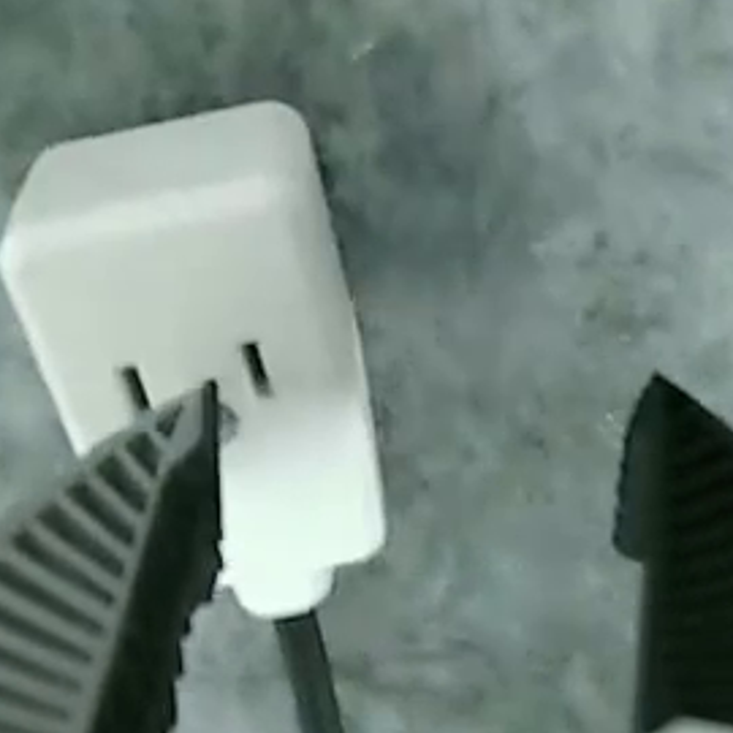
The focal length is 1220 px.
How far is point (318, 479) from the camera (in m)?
0.131
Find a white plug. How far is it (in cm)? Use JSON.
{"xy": [169, 261], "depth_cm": 11.9}
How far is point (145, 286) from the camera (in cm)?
12.0
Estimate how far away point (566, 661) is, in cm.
16.2
